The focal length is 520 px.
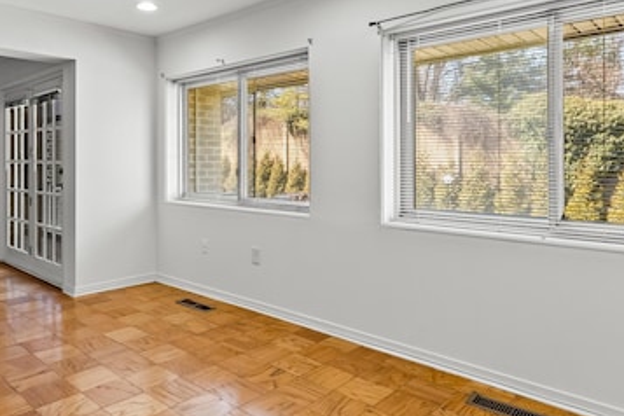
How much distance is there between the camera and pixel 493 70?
114 inches

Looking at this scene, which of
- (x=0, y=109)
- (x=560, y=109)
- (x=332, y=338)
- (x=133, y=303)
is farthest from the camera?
(x=0, y=109)

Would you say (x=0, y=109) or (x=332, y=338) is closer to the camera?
(x=332, y=338)

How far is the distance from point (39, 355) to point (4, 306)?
130 centimetres

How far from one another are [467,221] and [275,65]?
1896 millimetres

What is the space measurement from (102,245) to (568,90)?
378 centimetres

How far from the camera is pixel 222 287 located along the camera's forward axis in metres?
4.37

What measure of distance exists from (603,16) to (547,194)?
88 centimetres

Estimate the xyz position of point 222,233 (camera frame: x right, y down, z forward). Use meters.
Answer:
(-0.76, 0.20, 4.32)

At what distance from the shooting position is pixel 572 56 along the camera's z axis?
2635 millimetres

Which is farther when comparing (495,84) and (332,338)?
(332,338)

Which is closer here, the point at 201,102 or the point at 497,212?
the point at 497,212

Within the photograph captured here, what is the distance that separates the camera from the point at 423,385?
9.53 feet

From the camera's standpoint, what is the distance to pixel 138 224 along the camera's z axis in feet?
15.8

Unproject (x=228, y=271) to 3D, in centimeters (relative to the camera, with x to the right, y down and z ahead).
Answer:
(-71, 52, 431)

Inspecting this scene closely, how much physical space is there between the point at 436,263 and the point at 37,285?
376 cm

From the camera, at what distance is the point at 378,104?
324cm

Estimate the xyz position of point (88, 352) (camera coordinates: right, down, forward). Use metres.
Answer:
(-1.41, 0.90, 3.22)

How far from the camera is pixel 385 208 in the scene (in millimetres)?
3278

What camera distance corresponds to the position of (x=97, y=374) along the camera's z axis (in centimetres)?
290

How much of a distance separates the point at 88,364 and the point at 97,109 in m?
2.33

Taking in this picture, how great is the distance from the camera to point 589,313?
2589 millimetres

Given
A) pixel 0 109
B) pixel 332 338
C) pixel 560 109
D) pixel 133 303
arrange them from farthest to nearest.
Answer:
pixel 0 109 > pixel 133 303 > pixel 332 338 > pixel 560 109
